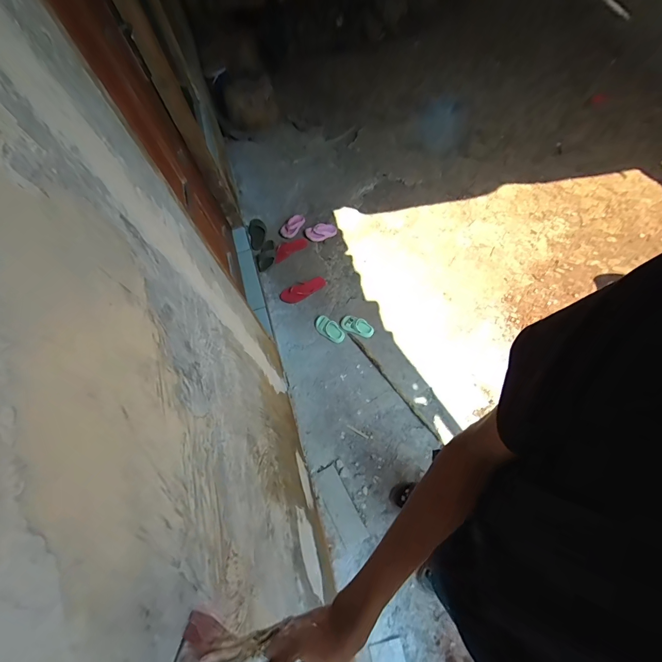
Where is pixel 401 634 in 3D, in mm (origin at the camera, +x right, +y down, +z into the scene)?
(248, 1061, 1216)

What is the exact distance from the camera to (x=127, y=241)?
534 millimetres

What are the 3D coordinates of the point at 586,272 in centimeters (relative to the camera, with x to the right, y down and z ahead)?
(133.7, -30.6, 181.7)

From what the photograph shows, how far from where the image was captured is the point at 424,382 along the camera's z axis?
5.193 ft

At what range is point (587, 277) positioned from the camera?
1799 millimetres

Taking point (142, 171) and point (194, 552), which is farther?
point (142, 171)

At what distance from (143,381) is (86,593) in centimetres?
23.8

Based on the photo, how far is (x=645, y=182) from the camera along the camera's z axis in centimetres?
205.0

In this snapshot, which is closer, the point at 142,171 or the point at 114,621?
the point at 114,621

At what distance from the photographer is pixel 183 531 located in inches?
17.44

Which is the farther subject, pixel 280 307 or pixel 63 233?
pixel 280 307

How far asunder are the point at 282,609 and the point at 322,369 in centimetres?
105.1

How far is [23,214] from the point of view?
1.128 feet

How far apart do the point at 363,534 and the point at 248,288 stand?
4.083 ft

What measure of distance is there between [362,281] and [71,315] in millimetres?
1645

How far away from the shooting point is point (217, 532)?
52.1 centimetres

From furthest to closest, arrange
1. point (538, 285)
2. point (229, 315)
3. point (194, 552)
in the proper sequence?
point (538, 285), point (229, 315), point (194, 552)

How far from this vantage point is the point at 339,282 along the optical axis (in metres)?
1.90

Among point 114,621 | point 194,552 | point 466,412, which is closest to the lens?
point 114,621

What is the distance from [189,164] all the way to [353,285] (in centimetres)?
97.4

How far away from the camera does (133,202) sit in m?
0.61

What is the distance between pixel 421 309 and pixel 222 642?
1.61 metres

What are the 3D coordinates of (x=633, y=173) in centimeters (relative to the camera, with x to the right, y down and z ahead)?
(182.7, -95.2, 210.2)
